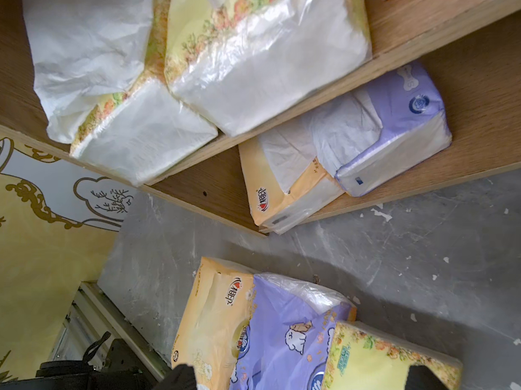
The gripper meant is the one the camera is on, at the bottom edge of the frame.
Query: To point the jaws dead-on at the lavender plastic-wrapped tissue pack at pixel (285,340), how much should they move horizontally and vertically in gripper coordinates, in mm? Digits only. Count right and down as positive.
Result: [-11, 119]
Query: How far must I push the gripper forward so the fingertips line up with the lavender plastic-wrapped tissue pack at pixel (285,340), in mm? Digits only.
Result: 121
